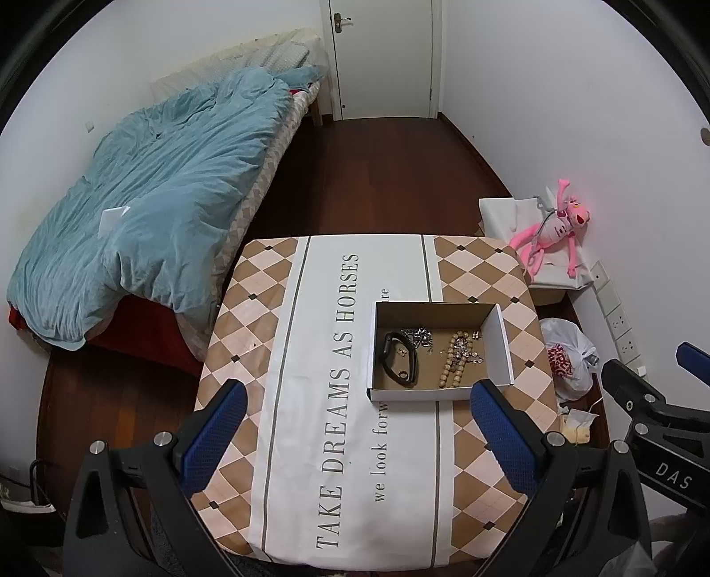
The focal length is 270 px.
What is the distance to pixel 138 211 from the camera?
1.301 ft

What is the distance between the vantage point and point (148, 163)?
0.746 m

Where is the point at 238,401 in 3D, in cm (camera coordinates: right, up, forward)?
(-4.9, -4.1, 10.0)

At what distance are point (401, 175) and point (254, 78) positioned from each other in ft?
3.511

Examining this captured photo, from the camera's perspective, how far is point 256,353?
40.6 cm

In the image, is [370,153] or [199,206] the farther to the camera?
[370,153]

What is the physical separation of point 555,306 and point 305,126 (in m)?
2.304

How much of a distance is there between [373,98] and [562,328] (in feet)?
7.302

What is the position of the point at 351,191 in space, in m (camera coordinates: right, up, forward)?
(-0.028, 0.587, 1.371)

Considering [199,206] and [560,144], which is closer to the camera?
[199,206]

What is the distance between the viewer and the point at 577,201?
2.220ft

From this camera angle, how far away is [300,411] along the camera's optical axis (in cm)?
35.4

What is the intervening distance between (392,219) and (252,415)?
3.553ft

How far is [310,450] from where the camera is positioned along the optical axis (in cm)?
32.3

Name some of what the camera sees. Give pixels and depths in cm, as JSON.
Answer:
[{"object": "diamond-pattern tablecloth", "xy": [256, 357], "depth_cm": 40.2}]

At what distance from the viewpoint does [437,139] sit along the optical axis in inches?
68.27

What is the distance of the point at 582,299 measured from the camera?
0.741 m

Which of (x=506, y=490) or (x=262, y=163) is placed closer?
(x=506, y=490)
